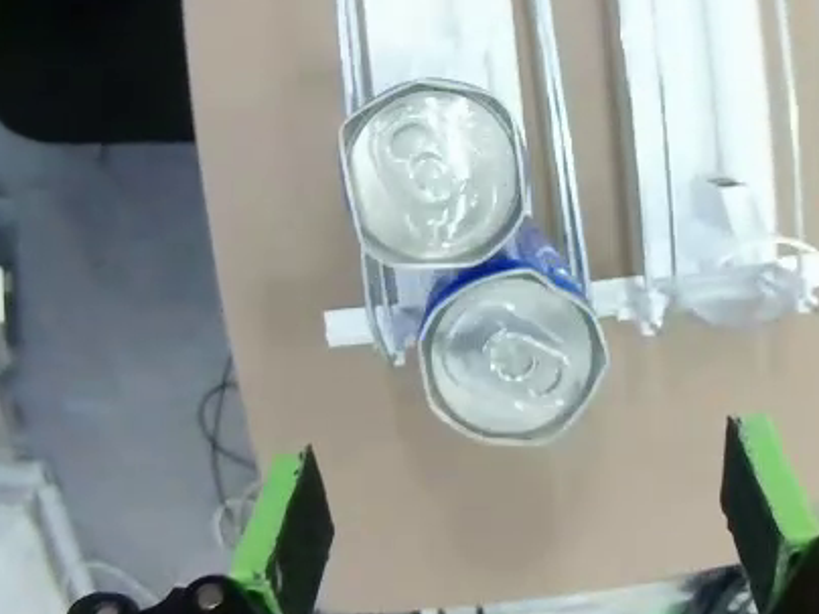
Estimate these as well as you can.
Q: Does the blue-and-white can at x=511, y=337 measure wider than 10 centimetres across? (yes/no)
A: no
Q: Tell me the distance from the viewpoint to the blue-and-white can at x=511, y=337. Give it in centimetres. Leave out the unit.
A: 19.7
